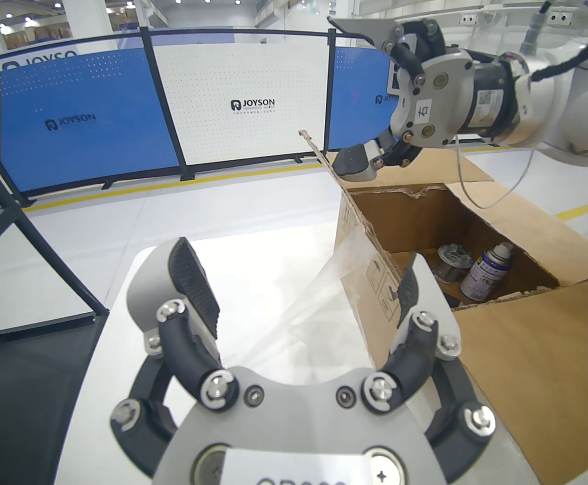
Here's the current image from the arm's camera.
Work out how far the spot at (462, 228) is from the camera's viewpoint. about 44.7 cm
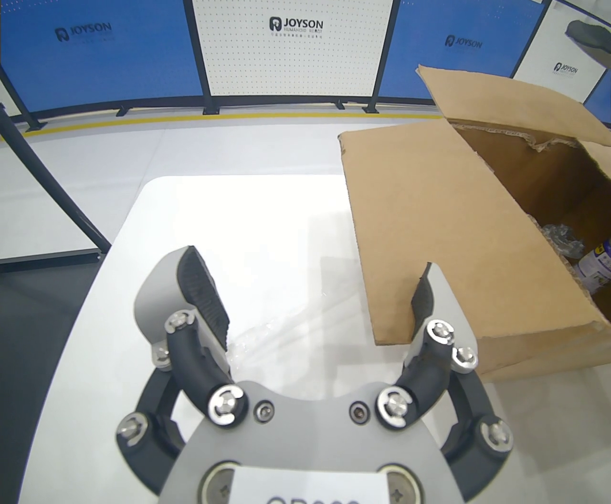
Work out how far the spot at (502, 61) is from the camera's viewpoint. about 196.2 cm
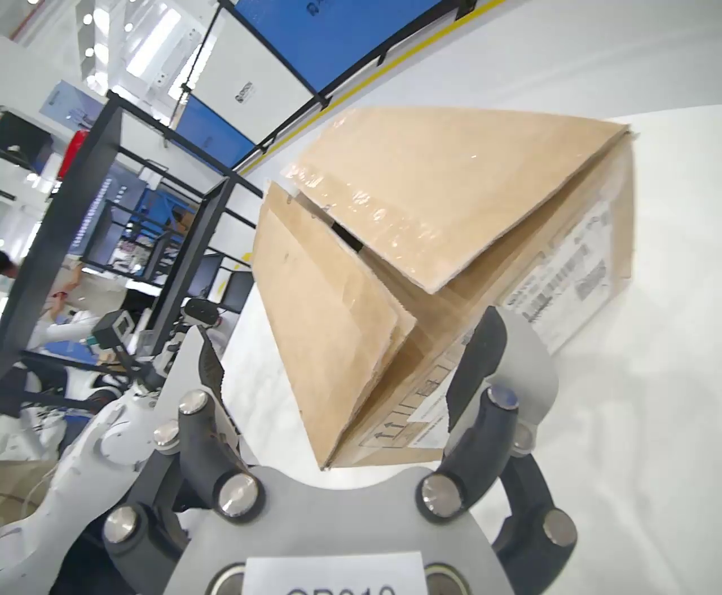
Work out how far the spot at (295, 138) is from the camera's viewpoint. about 285.9 cm
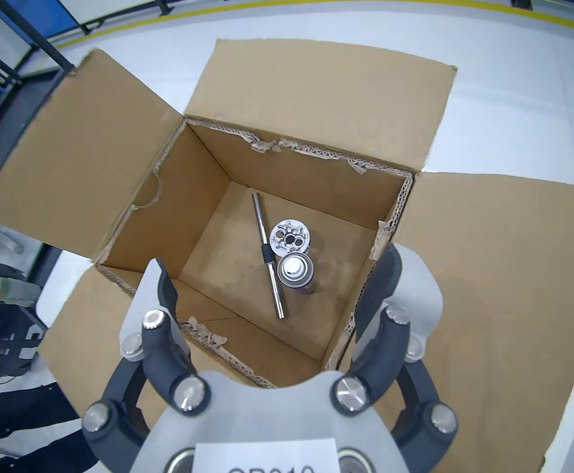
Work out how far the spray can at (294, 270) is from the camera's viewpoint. about 24.5 cm
